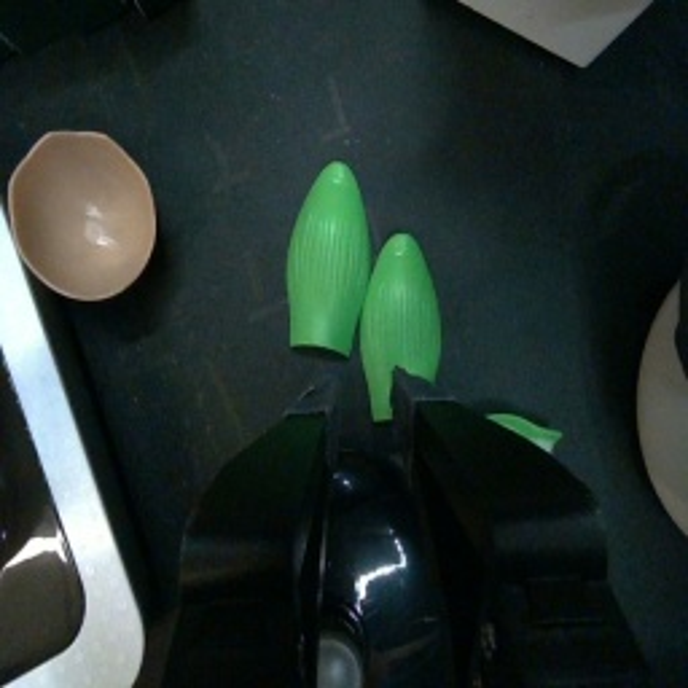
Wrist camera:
is point (587, 630) more distant from the lens than the corn husk at pixel (366, 283)
Write 1 for yes and 0 for no.

0

What distance is point (530, 162) from the camera at? I need it in cm. Leave out the unit.

18.0

Are the camera and the beige bowl at pixel (81, 210) separated by more than 40 cm? Write 1 for yes and 0 for no.

0

